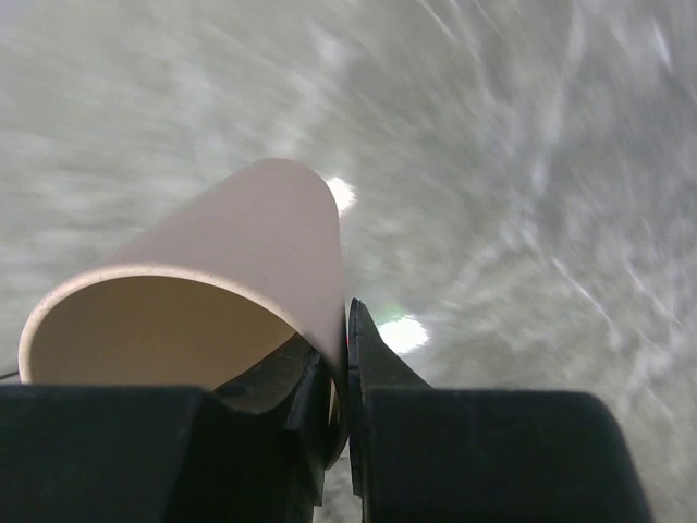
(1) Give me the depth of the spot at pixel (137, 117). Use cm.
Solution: 36.8 centimetres
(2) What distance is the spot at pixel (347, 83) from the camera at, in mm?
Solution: 323 millimetres
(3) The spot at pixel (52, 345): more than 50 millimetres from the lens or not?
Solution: Yes
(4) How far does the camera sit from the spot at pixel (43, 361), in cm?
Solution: 10.8 centimetres
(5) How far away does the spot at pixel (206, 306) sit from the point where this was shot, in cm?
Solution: 16.7 centimetres
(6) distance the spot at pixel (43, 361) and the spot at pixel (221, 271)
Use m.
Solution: 0.057 metres
